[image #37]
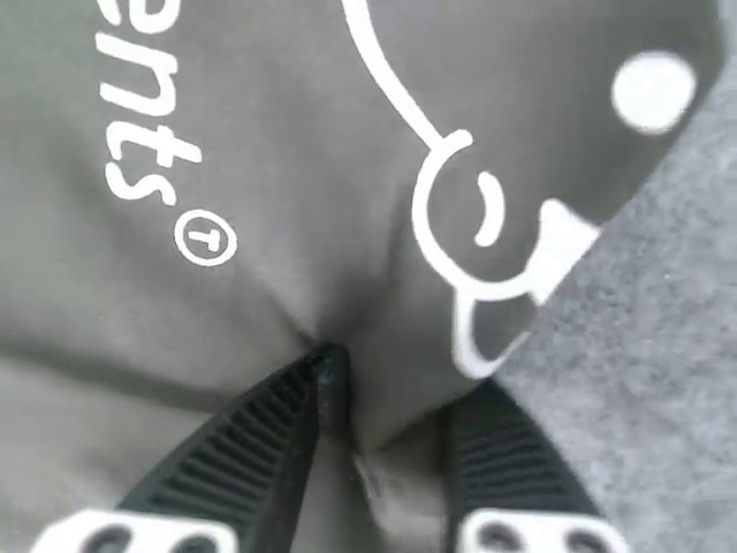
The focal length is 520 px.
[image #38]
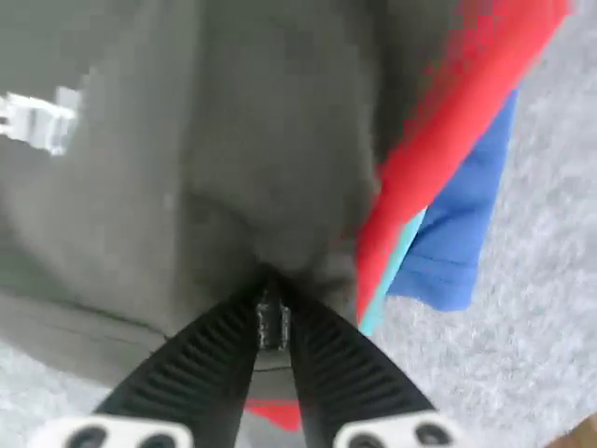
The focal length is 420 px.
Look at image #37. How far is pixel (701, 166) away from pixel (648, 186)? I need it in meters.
My estimate is 0.011 m.
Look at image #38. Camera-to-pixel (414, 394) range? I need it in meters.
Depth: 0.086 m.
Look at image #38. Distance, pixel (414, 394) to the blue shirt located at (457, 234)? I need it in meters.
Best guess: 0.071 m.
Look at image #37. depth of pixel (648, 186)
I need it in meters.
Roughly 0.105 m.
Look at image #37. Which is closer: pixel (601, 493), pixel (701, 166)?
Pixel (701, 166) is nearer.
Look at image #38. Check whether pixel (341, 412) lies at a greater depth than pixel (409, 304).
no
